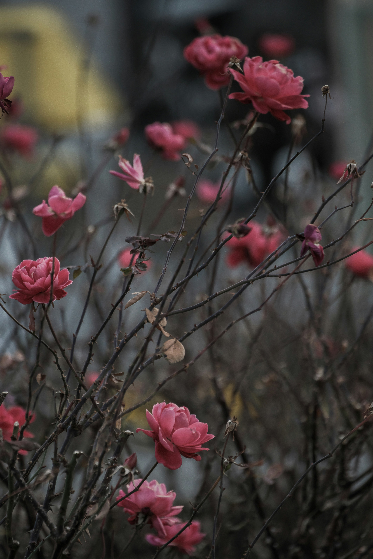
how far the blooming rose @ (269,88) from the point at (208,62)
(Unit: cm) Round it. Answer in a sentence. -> The vector from the blooming rose @ (269,88) to the point at (208,62) has a length of 11 cm.
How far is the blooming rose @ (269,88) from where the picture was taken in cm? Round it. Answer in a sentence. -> The camera sees the blooming rose @ (269,88) at a depth of 64 cm.
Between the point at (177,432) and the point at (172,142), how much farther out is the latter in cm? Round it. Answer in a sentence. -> The additional distance from the camera to the point at (172,142), beyond the point at (177,432), is 23 cm.
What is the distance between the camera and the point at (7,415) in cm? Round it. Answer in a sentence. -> The point at (7,415) sits 66 cm from the camera.
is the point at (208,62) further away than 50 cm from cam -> Yep.
